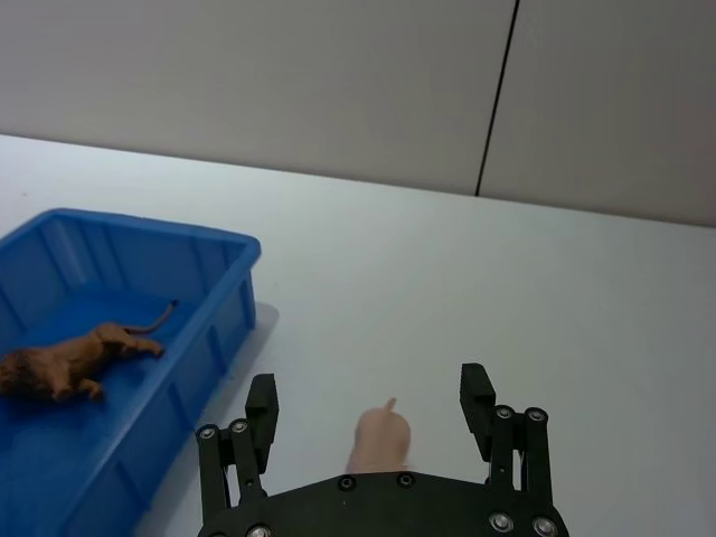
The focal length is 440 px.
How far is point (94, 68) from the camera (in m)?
0.536
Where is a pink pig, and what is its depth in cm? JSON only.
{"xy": [378, 440], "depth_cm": 21.9}
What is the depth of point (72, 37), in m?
0.517
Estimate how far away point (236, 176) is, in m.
0.542
